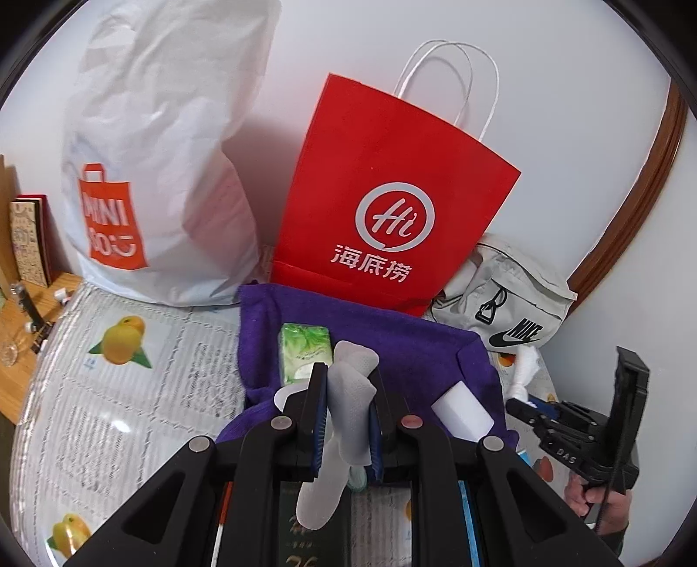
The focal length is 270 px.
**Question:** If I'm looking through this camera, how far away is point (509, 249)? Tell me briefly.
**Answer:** It's roughly 13.0 in from the lens.

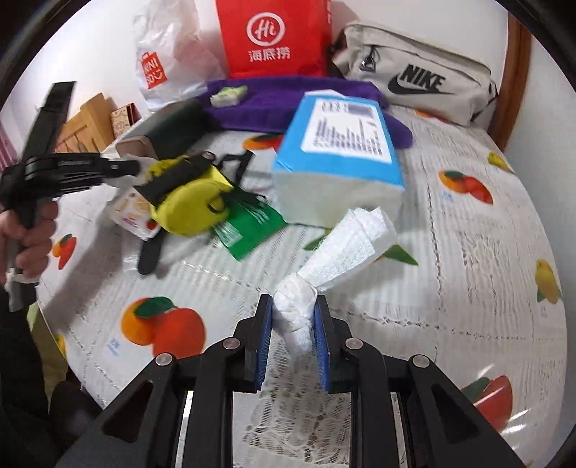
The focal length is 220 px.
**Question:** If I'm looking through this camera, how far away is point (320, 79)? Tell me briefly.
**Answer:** It's roughly 13.9 in from the lens.

